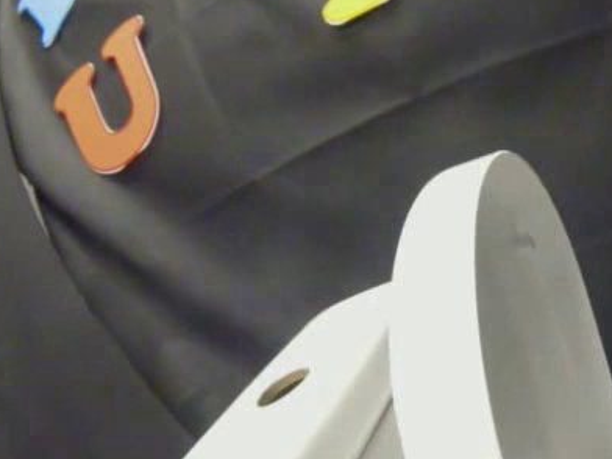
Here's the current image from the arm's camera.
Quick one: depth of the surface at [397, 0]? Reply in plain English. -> The distance from the camera to the surface at [397, 0] is 78.1 centimeters.
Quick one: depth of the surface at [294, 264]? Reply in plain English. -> The distance from the camera to the surface at [294, 264] is 104.1 centimeters.
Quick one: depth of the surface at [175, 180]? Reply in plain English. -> The distance from the camera to the surface at [175, 180] is 107.7 centimeters.
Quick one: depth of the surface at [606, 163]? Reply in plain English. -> The distance from the camera to the surface at [606, 163] is 74.5 centimeters.
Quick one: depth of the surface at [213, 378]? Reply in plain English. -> The distance from the camera to the surface at [213, 378] is 124.3 centimeters.
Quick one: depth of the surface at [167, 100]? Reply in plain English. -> The distance from the camera to the surface at [167, 100] is 101.9 centimeters.
